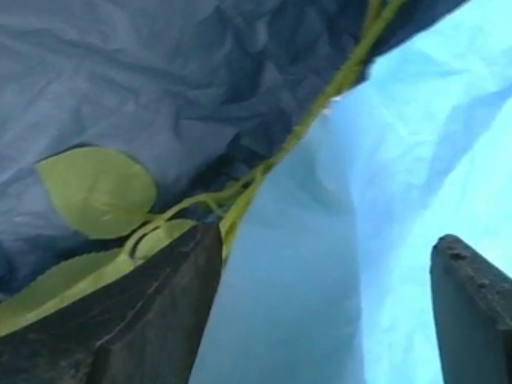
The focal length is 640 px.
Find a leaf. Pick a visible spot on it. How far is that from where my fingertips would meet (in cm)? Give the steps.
Where the fingertips would meet: at (321, 240), depth: about 14.9 cm
Leaf: at (93, 189), depth: about 23.0 cm
Forward = object depth - fingertip depth = 23.0 - 14.9 = 8.1 cm
Right of the fingertips: about -8.4 cm
Down from the fingertips: about -0.9 cm
Distance = sqrt(forward^2 + right^2 + down^2) = sqrt(8.1^2 + (-8.4)^2 + (-0.9)^2) = 11.7 cm
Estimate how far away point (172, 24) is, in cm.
22.3
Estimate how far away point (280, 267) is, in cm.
13.1
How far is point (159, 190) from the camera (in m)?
0.245
